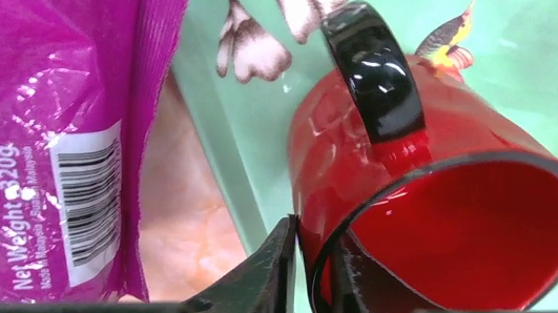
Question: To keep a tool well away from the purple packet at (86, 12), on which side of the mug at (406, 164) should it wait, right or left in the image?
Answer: Right

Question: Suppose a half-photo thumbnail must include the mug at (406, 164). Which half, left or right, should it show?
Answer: Right

